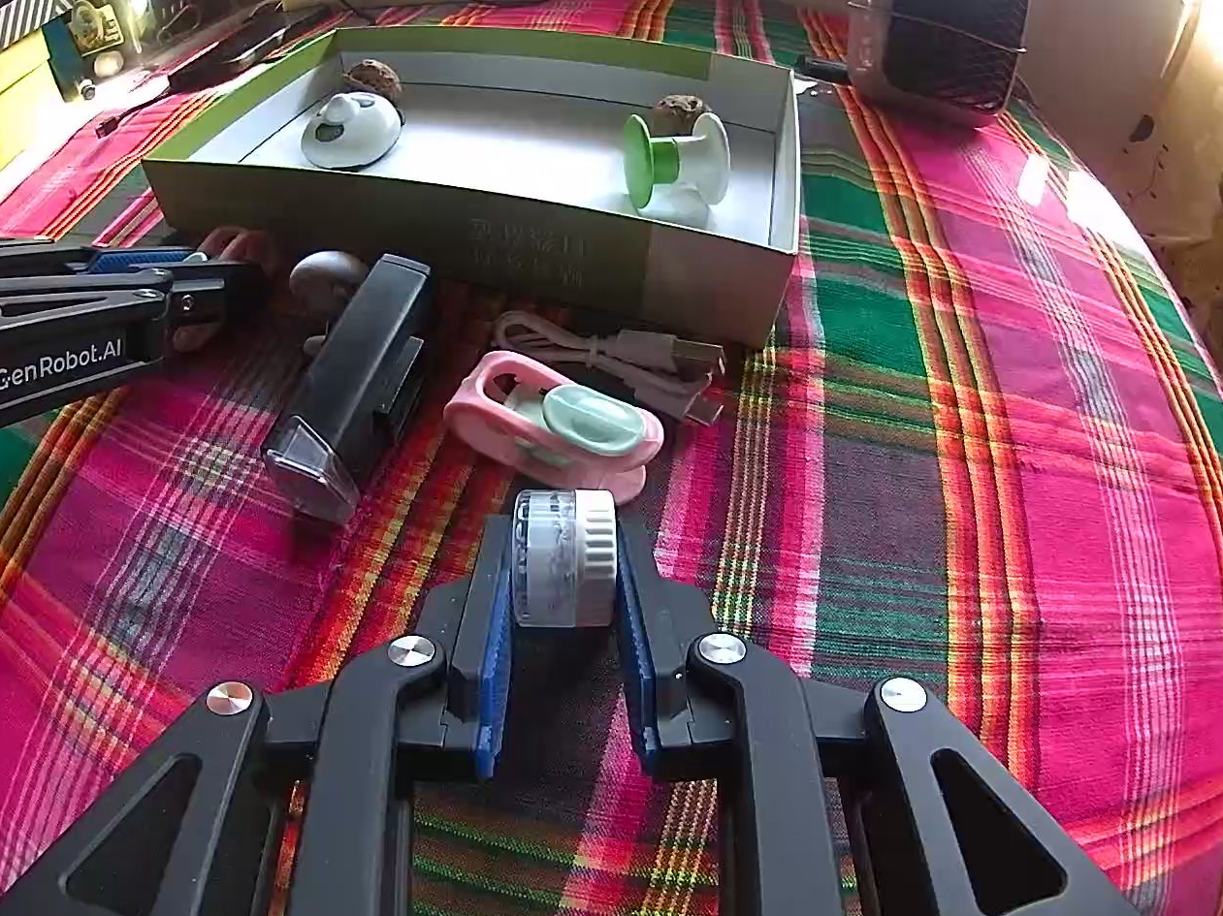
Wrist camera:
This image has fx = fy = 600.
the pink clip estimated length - 1.8 inches.
